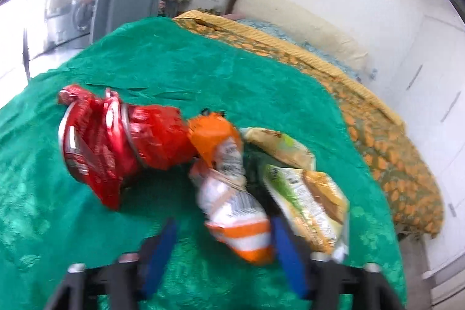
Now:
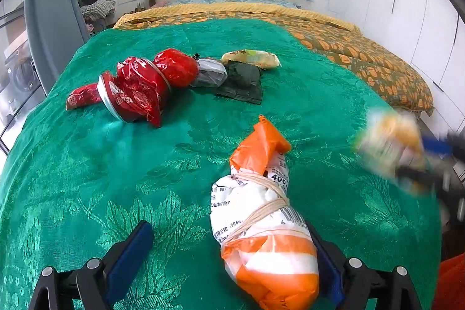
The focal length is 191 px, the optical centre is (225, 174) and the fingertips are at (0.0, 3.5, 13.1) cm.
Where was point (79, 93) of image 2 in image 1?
[71, 93]
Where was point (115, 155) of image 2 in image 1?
[57, 218]
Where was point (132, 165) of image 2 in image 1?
[66, 250]
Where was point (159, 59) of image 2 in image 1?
[139, 118]
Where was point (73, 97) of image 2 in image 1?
[65, 93]
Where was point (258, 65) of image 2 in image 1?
[288, 161]
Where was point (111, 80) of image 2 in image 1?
[78, 121]
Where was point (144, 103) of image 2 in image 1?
[98, 175]
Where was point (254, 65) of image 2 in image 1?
[283, 161]
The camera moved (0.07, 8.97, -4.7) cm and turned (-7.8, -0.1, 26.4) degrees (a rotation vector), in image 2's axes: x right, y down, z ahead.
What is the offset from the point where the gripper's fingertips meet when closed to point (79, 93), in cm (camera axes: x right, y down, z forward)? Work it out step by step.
Match in image 1: (71, 93)
Lens distortion: too large to triangulate
Estimated depth ≈ 18.9 cm
Right of the camera ≈ -20.6 cm
Down from the camera ≈ -11.5 cm
From the fingertips = (right, down, depth) − fingertips = (-20.6, -11.5, 18.9) − (0.0, 3.5, 13.1) = (-20.6, -15.0, 5.8) cm
Between the fingers? no
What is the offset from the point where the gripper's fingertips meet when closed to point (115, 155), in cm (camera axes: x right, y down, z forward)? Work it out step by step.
Match in image 1: (57, 218)
Lens distortion: too large to triangulate
Estimated depth ≈ 15.0 cm
Right of the camera ≈ -10.0 cm
Down from the camera ≈ -1.8 cm
From the fingertips = (right, down, depth) − fingertips = (-10.0, -1.8, 15.0) − (0.0, 3.5, 13.1) = (-10.0, -5.3, 1.9) cm
Between the fingers? no
